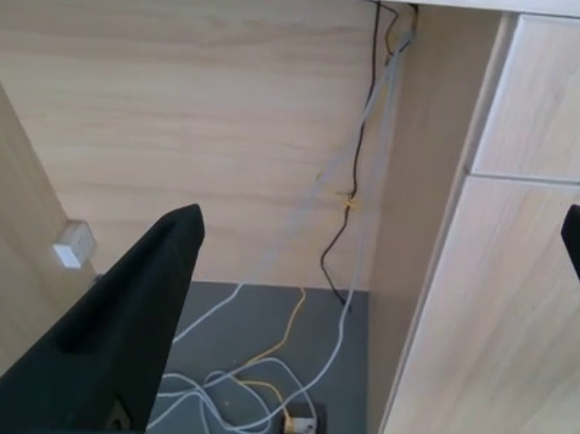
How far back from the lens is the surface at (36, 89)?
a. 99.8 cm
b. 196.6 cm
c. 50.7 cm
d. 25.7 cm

a

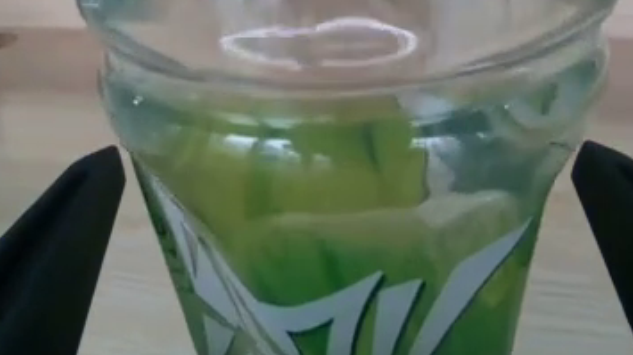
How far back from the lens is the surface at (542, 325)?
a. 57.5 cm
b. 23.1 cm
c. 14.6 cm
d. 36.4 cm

b

